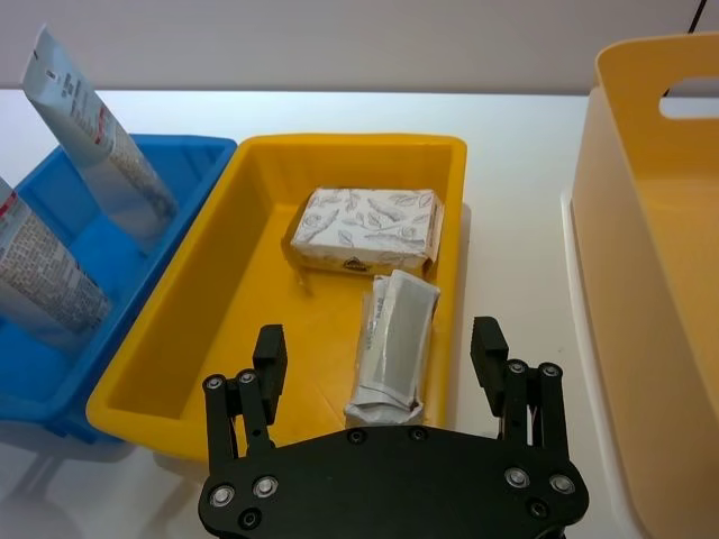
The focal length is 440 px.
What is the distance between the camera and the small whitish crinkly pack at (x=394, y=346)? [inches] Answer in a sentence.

The small whitish crinkly pack at (x=394, y=346) appears at a camera distance of 6.8 in.

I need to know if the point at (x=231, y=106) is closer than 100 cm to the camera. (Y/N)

Y

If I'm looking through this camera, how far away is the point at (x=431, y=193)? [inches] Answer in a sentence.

Seen from the camera, the point at (x=431, y=193) lies at a depth of 12.6 in.

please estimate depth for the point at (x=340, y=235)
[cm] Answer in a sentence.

The point at (x=340, y=235) is at a depth of 30.1 cm.

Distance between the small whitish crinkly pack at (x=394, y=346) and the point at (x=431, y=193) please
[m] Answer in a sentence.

distance from the small whitish crinkly pack at (x=394, y=346) to the point at (x=431, y=193) is roughly 0.172 m

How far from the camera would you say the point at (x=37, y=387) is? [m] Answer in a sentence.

From where the picture was taken, the point at (x=37, y=387) is about 0.304 m away.

